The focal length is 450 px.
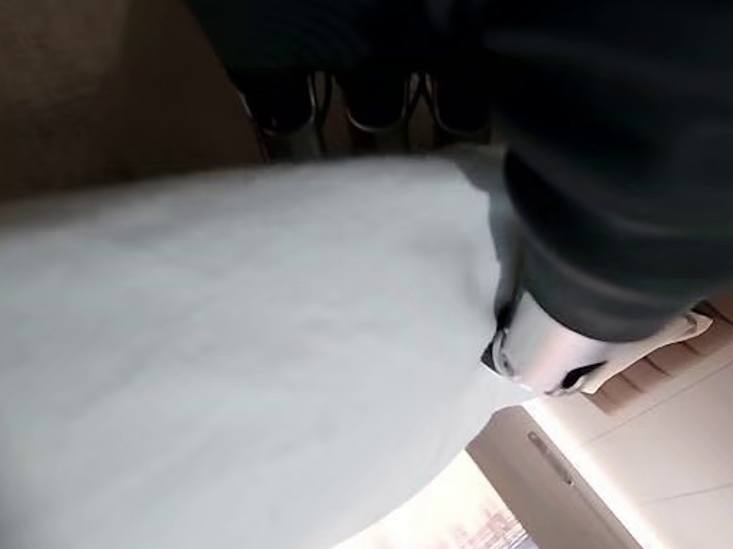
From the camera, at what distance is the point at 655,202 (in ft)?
0.223

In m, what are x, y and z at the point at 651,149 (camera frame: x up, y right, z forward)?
(0.018, 0.041, 0.065)

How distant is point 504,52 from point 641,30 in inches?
0.76

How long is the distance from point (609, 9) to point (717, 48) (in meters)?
0.014

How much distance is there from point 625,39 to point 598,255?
1.41 inches

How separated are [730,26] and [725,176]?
0.064 ft

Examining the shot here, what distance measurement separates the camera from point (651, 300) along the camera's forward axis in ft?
0.277

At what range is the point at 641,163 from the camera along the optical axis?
2.60 inches

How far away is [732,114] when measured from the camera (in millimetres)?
57

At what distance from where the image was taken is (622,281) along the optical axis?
83 mm

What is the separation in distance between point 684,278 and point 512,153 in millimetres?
39

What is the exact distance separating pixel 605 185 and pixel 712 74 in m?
0.019

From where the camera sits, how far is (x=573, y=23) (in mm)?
63

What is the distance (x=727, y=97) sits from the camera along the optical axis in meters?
0.056

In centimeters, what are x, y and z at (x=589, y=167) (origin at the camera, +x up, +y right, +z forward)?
(1.7, 3.5, 7.1)

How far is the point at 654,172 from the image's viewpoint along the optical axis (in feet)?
0.214

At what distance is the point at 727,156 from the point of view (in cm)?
6.1

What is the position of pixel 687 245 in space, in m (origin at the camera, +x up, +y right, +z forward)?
(0.005, 0.055, 0.075)
